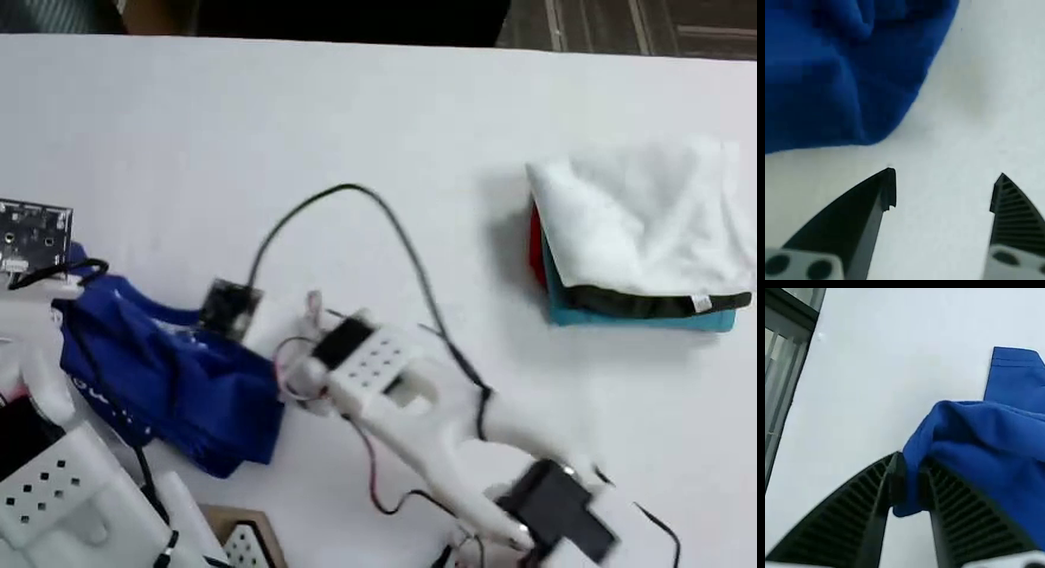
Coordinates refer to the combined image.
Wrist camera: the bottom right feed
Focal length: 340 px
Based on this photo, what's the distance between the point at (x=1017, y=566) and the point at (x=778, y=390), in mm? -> It's about 645 mm.
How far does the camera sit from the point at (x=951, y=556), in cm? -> Roughly 8.3 cm.
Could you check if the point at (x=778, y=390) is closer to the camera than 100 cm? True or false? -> true
